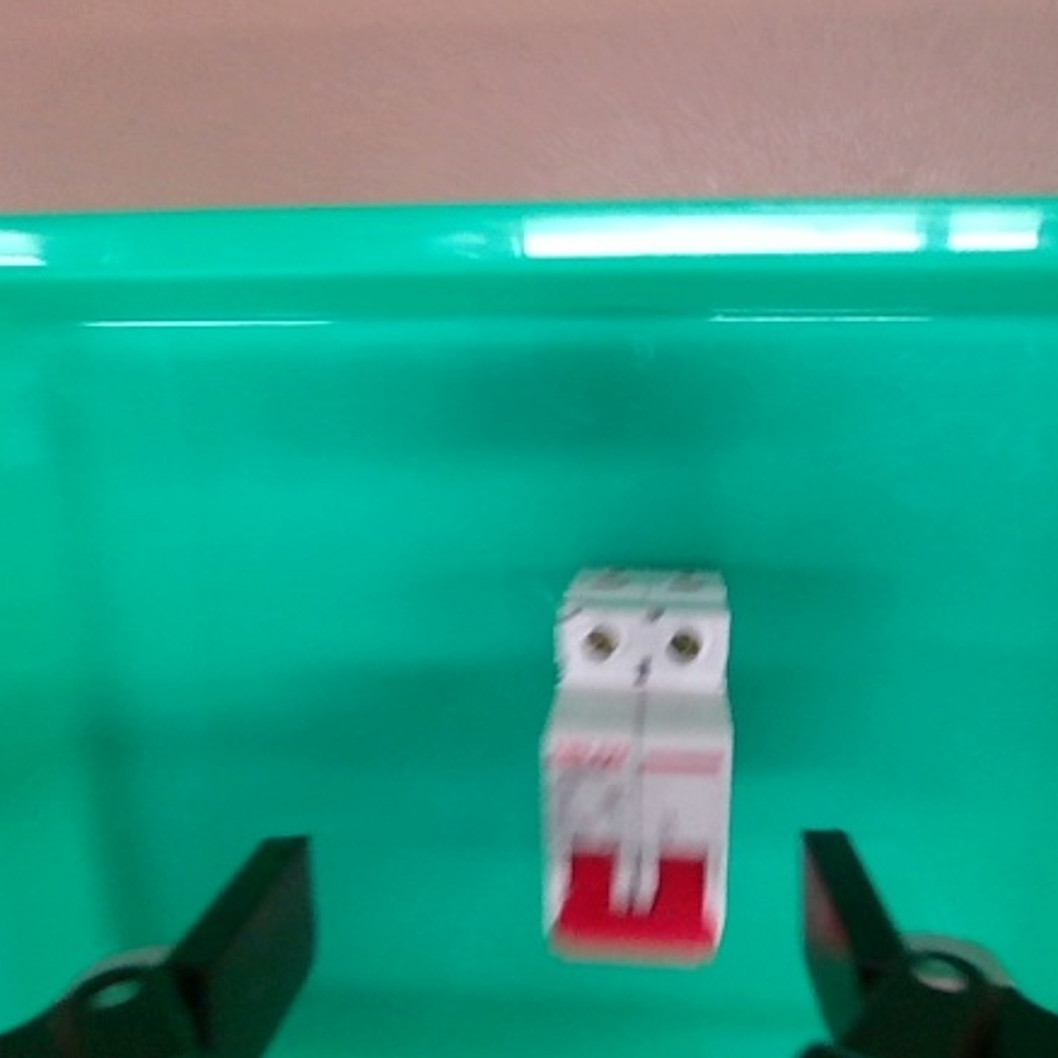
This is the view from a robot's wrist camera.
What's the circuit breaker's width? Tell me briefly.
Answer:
I'd put it at 3.6cm.
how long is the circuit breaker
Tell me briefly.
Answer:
Roughly 8.5cm at its longest.
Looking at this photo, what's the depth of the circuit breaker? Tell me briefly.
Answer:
I'd estimate 17.9cm.
